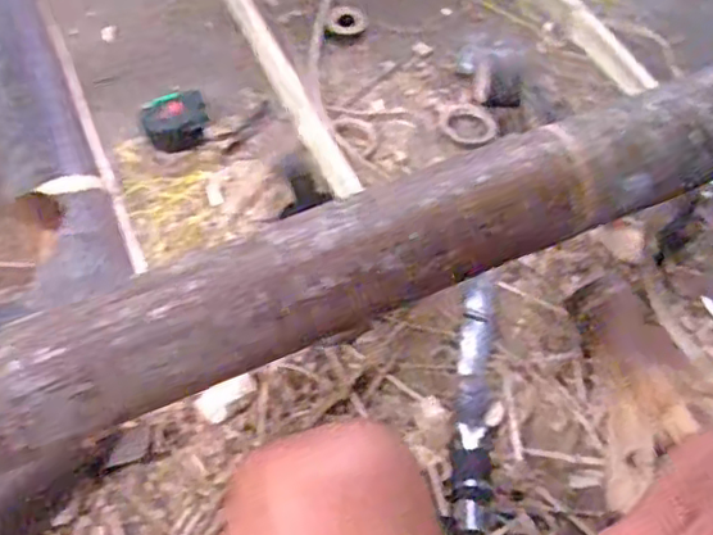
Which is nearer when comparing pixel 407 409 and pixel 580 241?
pixel 407 409

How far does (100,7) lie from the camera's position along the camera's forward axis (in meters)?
1.075

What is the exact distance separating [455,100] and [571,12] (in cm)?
40.9

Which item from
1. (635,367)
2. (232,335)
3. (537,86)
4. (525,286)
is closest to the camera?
(232,335)

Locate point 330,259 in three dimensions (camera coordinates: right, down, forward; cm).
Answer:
(-1.5, -0.4, 43.2)

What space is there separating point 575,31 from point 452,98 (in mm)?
416

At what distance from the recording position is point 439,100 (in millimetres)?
1025

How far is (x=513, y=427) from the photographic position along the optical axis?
750 millimetres

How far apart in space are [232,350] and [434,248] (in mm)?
133

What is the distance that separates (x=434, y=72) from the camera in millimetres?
1054

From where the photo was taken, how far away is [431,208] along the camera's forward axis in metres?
0.454

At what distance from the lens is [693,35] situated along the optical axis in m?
1.204

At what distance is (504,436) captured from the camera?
74.3cm

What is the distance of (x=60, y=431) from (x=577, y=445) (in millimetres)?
504

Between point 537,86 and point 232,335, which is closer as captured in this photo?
point 232,335

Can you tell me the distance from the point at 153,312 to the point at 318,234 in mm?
101

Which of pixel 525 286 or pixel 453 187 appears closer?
pixel 453 187

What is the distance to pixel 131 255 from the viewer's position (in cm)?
47.2

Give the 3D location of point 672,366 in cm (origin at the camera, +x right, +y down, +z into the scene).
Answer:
(29.5, 9.2, 70.2)

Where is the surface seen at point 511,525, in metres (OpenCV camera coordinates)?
(0.142, 0.237, 0.696)

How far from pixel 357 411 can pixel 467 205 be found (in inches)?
14.14

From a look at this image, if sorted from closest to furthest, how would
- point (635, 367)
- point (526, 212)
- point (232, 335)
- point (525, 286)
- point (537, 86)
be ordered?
point (232, 335)
point (526, 212)
point (635, 367)
point (525, 286)
point (537, 86)

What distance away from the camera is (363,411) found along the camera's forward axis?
760mm
